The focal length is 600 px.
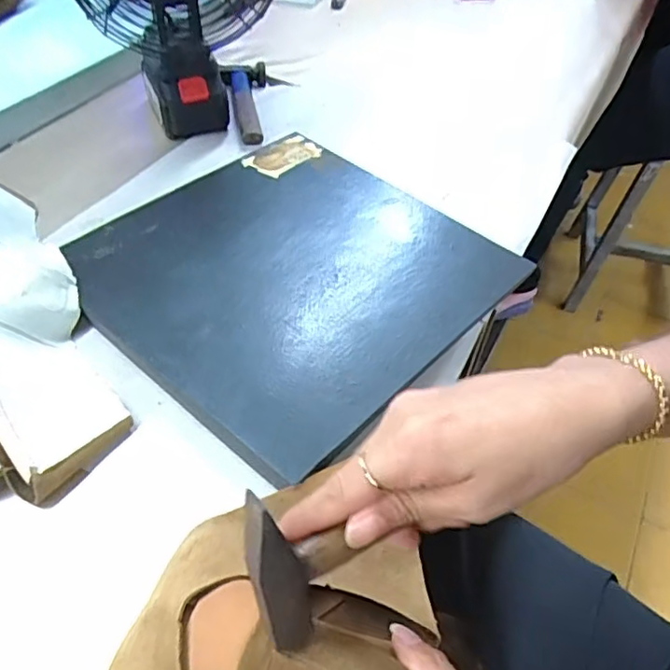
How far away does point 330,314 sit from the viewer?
1.588ft

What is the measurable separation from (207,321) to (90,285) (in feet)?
0.332

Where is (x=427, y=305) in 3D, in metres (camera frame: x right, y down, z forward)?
(0.076, -0.024, 0.495)

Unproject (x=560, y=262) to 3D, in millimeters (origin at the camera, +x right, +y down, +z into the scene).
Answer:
(635, -204, 1697)

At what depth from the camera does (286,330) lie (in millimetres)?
476

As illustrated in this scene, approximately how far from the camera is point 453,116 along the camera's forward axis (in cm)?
127.9

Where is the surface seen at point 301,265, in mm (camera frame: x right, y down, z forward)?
(-28, -59, 514)

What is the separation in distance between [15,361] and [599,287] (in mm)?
1385

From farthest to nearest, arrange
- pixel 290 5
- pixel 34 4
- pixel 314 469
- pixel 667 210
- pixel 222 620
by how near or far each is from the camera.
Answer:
pixel 667 210 > pixel 290 5 > pixel 34 4 > pixel 314 469 > pixel 222 620

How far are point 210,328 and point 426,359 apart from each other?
170 millimetres

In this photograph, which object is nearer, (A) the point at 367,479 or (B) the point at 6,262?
(A) the point at 367,479

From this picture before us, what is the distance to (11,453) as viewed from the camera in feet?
1.232

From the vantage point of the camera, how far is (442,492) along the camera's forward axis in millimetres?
251

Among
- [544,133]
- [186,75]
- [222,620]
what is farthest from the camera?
[544,133]

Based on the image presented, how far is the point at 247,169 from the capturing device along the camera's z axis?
0.605 m

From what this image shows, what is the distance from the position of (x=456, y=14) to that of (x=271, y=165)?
0.602 metres

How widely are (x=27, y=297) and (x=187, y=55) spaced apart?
0.301 metres

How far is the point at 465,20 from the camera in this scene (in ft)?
3.363

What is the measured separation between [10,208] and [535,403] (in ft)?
1.649

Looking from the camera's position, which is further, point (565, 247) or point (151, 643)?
point (565, 247)

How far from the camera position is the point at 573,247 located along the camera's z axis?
168.8 centimetres

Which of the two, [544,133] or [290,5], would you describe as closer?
[290,5]

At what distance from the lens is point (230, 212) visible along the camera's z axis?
1.835ft
